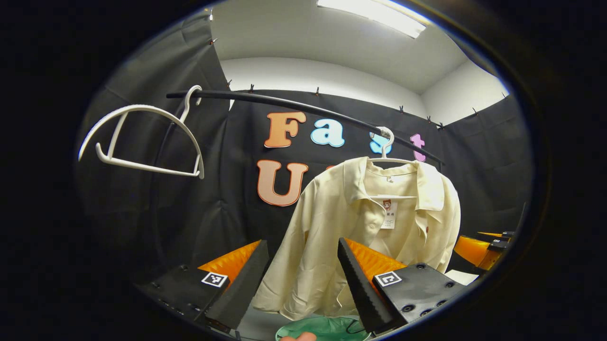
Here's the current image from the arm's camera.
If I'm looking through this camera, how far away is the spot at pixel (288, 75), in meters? Approximately 1.418 m.
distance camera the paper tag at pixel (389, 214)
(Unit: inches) It's 11.0 in away.
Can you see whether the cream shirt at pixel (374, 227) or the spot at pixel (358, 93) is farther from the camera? The spot at pixel (358, 93) is further away.
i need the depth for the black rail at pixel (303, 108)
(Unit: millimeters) Estimated at 276 mm.
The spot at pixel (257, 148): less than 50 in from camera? yes
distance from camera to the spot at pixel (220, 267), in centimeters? Somewhere near 7.7 cm.
